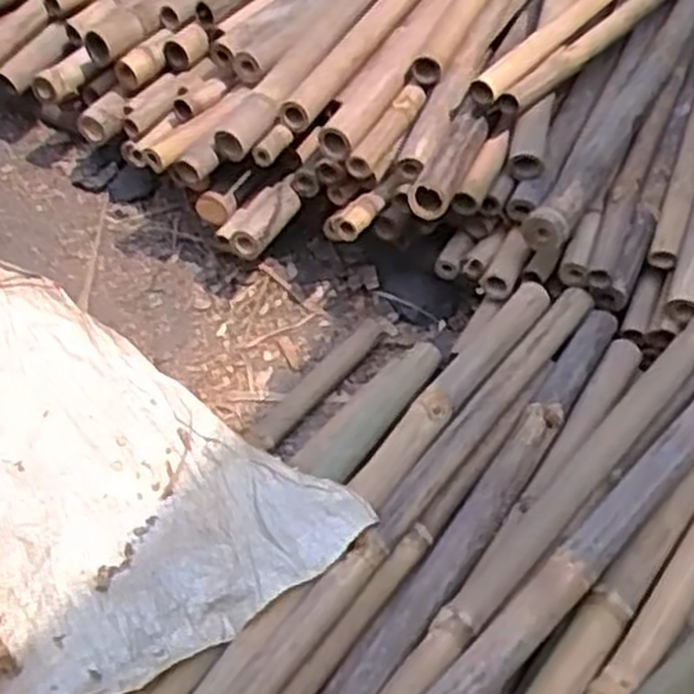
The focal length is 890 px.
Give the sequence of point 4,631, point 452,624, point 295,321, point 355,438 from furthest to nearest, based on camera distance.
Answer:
1. point 295,321
2. point 355,438
3. point 4,631
4. point 452,624

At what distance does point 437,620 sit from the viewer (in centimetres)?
61.2

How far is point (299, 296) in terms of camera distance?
97.6 centimetres

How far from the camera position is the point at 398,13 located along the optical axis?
97.8 centimetres

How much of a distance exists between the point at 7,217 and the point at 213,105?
29.1 cm

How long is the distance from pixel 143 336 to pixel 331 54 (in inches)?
13.63

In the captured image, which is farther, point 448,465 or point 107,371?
point 107,371

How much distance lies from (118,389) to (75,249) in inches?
8.49

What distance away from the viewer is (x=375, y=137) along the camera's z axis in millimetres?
870

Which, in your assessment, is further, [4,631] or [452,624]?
[4,631]

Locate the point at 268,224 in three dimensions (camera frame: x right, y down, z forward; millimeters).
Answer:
(-78, -122, 882)

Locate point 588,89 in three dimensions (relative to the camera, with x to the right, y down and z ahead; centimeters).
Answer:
(25.0, -27.0, 97.0)

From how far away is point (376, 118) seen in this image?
88.2cm

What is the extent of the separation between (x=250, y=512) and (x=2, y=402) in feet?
0.908

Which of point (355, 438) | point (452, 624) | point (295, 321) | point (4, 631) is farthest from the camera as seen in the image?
point (295, 321)

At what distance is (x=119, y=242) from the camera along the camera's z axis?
99.8 centimetres

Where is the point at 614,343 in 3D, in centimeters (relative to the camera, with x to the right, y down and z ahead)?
(23.8, -0.3, 82.7)

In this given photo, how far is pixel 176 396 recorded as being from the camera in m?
0.844

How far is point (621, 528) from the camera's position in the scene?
637mm

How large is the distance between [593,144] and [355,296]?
0.924ft

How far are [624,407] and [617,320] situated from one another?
0.143 metres

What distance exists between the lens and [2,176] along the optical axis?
3.443 feet

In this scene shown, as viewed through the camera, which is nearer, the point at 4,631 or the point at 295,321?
the point at 4,631
